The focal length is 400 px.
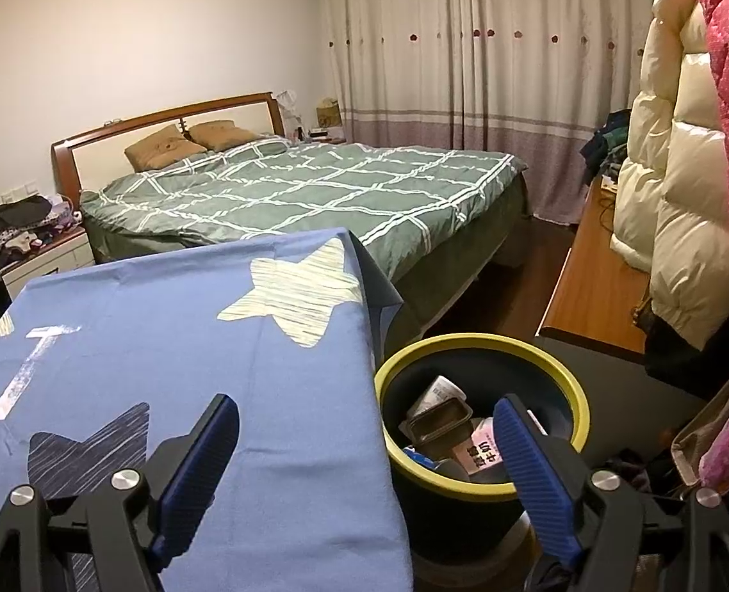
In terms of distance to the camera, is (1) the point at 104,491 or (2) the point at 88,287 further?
(2) the point at 88,287

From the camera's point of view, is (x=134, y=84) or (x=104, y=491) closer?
(x=104, y=491)

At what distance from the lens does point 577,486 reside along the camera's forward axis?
73 millimetres

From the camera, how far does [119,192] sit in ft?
6.116

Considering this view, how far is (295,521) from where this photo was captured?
0.224 m

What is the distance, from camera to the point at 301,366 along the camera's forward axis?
36.6 cm

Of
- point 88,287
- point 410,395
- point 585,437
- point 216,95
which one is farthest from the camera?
point 216,95

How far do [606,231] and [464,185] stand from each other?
0.627 m

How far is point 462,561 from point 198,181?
2.114 meters

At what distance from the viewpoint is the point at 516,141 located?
2613 mm

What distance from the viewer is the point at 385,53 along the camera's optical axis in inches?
113.19

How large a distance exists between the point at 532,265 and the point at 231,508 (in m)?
2.331

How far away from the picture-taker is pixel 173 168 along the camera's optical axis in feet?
6.684

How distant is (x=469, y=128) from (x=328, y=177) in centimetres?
159.7

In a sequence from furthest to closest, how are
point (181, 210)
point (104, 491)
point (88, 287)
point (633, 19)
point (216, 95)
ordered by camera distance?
1. point (216, 95)
2. point (633, 19)
3. point (181, 210)
4. point (88, 287)
5. point (104, 491)

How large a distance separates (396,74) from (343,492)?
334.0 cm

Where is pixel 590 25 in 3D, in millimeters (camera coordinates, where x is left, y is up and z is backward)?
(-1560, 1876, -1910)

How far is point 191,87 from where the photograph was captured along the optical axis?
2.383 meters

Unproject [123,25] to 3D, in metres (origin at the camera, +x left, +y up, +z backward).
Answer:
(1.597, 1.802, -1.777)

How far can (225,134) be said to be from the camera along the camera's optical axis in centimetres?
244.7

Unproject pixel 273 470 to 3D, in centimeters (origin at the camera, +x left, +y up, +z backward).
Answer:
(6.6, -12.7, -26.2)

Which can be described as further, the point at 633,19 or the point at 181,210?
the point at 633,19

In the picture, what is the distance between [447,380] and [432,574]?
287mm
